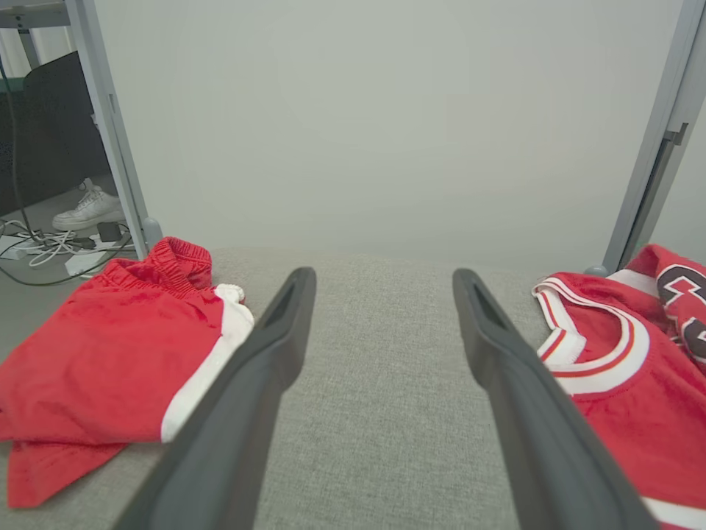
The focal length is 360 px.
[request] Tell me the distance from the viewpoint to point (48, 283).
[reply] The depth is 48.2in.
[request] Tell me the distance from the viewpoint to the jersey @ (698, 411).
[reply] The depth is 7.2in.
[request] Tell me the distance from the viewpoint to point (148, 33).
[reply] The depth is 26.7in.
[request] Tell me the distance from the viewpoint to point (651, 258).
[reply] The depth is 11.6in.
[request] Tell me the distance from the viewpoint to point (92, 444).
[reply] The depth is 8.4in.
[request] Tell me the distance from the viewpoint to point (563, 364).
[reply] The depth is 9.3in.
